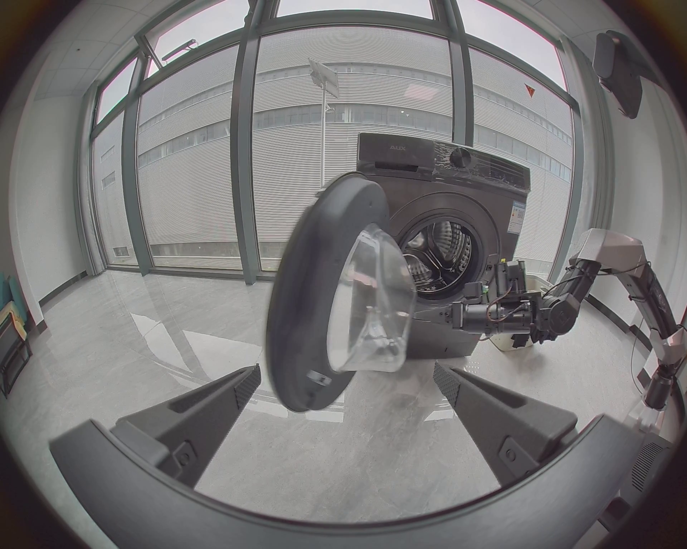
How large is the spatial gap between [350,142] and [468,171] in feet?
2.917

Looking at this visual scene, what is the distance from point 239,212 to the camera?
1.138m

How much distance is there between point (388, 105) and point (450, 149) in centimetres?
89.4

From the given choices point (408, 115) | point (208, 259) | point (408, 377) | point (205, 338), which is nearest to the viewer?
point (408, 377)

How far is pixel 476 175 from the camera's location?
42.5cm

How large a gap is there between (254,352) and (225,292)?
70.3cm

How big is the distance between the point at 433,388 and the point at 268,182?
1519mm

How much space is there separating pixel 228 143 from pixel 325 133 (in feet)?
2.371

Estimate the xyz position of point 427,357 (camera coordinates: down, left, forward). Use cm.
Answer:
(36.9, -37.6, 74.1)

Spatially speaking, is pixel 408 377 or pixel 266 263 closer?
pixel 408 377

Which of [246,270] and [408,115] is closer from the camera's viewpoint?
[408,115]

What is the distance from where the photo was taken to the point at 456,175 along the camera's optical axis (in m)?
0.437

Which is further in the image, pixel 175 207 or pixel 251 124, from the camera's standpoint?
pixel 175 207

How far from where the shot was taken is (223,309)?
1.057m

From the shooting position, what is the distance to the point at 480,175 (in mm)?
424

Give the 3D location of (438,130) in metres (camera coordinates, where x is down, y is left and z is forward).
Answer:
(-0.956, -0.631, 0.955)

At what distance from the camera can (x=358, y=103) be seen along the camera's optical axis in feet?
3.042

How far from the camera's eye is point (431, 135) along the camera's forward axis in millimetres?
976

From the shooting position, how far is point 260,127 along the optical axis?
1015 mm

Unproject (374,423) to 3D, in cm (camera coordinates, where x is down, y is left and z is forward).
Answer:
(49.5, -10.4, 50.8)

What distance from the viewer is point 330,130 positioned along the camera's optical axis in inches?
40.06

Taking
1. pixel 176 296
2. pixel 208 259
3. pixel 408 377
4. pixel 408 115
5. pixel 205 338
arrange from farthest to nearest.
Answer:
pixel 208 259 > pixel 176 296 > pixel 408 115 > pixel 205 338 > pixel 408 377

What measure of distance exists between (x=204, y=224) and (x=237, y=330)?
102.8cm
